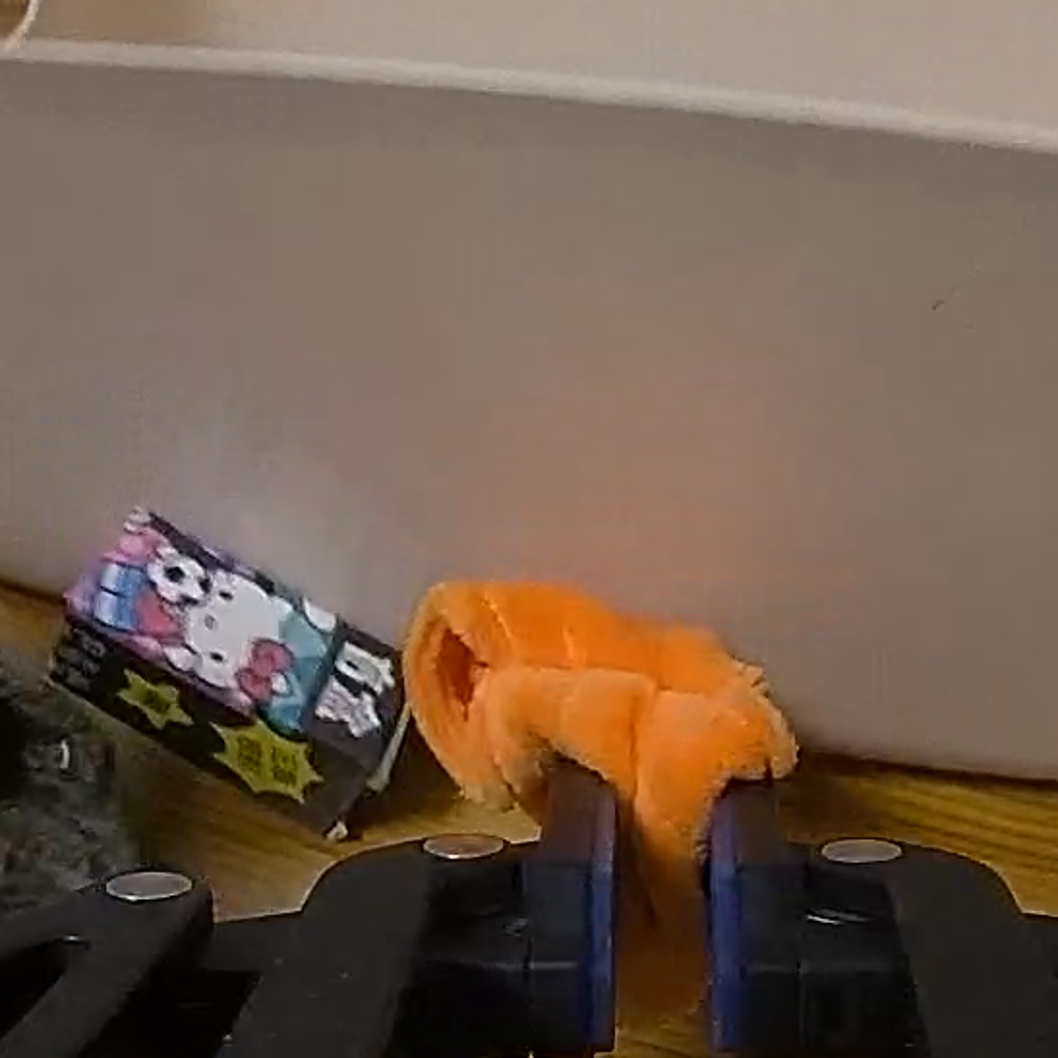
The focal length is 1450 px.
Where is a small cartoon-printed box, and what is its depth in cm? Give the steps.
Pixel: (205, 654)
Edges: (76, 582), (392, 760)
Span in the image = sqrt((392 - 76)^2 + (760 - 582)^2) = 363 px
True span: about 5.3 cm
Depth = focal length * true span / span in the image = 1450 * 5.3 / 363 = 21.2 cm
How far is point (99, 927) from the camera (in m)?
0.084
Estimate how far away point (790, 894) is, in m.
0.101
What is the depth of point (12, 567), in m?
0.242
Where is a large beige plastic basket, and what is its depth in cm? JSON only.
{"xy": [743, 182], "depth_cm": 15.1}
